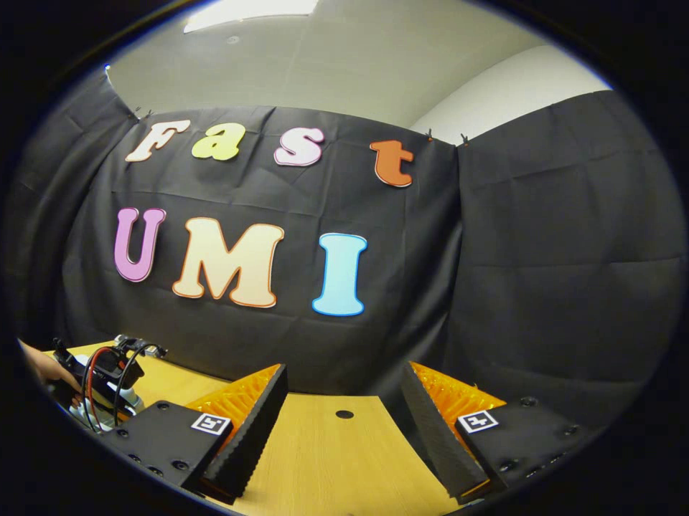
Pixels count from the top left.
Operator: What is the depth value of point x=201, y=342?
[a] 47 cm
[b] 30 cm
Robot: [b] 30 cm
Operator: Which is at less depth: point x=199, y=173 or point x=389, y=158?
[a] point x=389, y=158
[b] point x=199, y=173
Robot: [b] point x=199, y=173
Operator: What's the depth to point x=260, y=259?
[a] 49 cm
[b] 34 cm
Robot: [b] 34 cm
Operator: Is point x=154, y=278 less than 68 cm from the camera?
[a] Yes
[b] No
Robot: [a] Yes
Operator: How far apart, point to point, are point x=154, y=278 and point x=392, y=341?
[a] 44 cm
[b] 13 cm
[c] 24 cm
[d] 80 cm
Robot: [a] 44 cm
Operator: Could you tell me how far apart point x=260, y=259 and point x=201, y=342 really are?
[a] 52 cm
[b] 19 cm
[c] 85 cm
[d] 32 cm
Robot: [b] 19 cm
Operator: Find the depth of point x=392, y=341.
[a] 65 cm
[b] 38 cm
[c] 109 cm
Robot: [b] 38 cm
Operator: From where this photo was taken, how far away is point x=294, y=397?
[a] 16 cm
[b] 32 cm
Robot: [b] 32 cm
